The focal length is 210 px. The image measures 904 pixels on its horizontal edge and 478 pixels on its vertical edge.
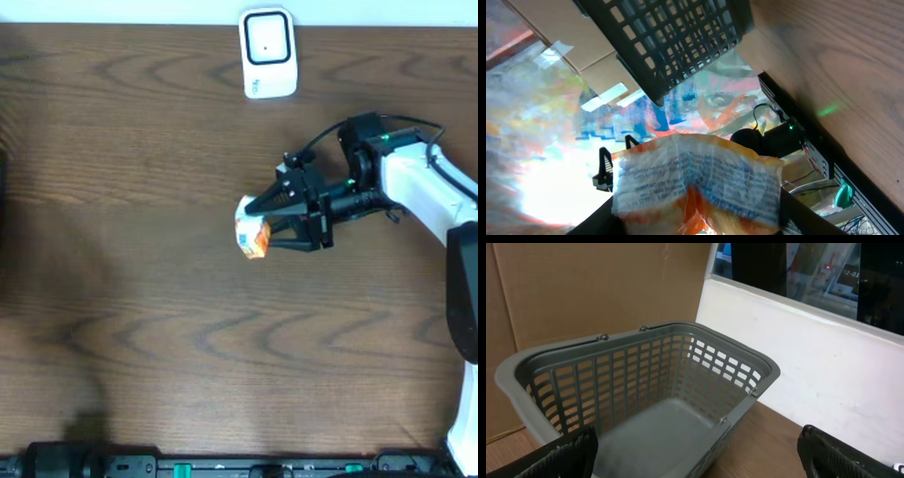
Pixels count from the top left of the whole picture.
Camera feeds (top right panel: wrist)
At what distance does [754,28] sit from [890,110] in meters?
0.337

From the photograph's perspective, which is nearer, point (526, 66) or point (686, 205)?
point (686, 205)

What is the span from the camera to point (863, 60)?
203 mm

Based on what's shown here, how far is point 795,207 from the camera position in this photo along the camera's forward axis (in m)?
0.066

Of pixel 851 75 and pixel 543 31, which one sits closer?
pixel 851 75

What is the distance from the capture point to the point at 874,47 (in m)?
0.184

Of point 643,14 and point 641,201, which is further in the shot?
point 643,14

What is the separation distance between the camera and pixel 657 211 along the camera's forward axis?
0.071 meters

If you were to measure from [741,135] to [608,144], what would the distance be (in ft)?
2.693

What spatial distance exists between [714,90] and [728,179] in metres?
0.968

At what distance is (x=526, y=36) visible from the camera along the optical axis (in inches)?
28.13

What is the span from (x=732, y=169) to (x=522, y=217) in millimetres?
1653

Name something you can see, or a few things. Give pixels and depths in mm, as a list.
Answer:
- packet (695, 183): 75 mm

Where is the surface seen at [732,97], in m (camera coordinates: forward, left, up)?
(1.071, -0.199, 0.093)

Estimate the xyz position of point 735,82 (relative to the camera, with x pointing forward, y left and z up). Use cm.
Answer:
(101.8, -20.5, 16.7)

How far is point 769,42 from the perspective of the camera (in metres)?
0.429

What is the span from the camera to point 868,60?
0.198 metres

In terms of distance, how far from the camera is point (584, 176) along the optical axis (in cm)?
115.3
